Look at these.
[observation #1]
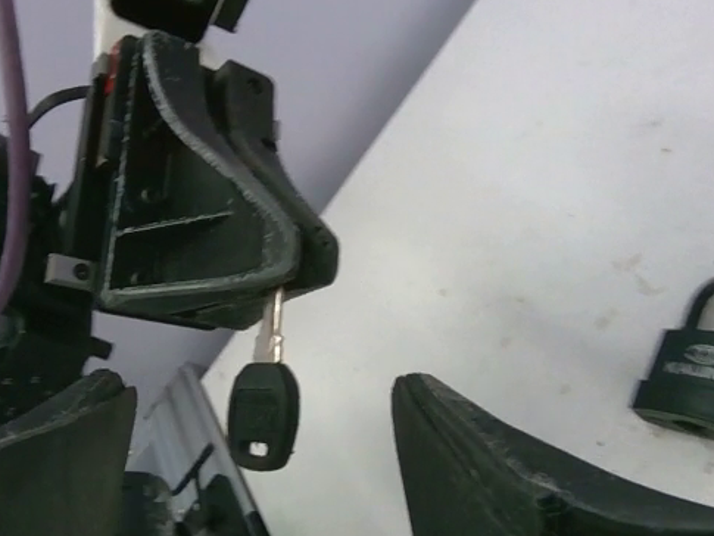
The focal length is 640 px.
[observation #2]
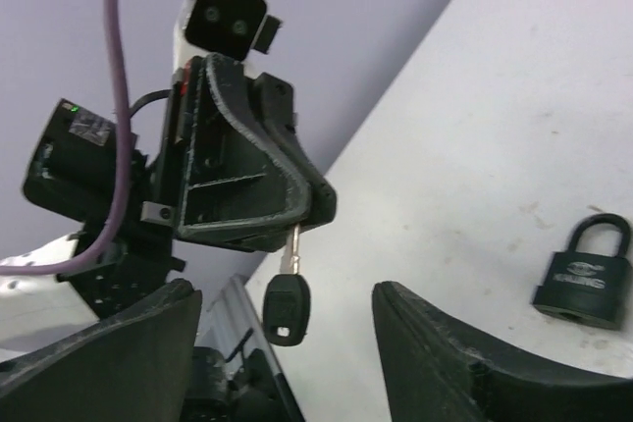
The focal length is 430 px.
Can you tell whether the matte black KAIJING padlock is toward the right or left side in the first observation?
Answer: right
